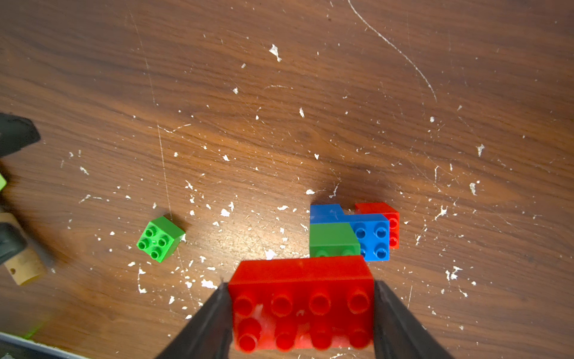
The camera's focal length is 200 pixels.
Input: In a y-up frame laid over the photo, is the y component of the offset vector from the blue brick at (369, 226) toward the long red lego brick at (301, 302) negative or positive?
Output: Negative
Input: Is it correct to say that the long red lego brick at (301, 302) sits farther from the camera than the green block at (162, 236)?
Output: No
Input: Suppose a coordinate system puts the green block at (162, 236) at a higher x than the blue brick at (369, 226). Toward which image side, right or left, does x increase?
Output: Left
Input: A helper must lay a rope straight from the camera to one object. Which requires the longest rope, the green block at (162, 236) or the long red lego brick at (301, 302)?
Output: The green block
Input: Which one, the blue brick at (369, 226) or the green block at (162, 236), is not the leftmost of the two?
Output: The blue brick
Input: Sorting the long red lego brick at (301, 302) and the blue brick at (369, 226) by pixel row counted from the top, smallest first, which ends up first in the list: the long red lego brick at (301, 302) or the blue brick at (369, 226)?
Output: The blue brick
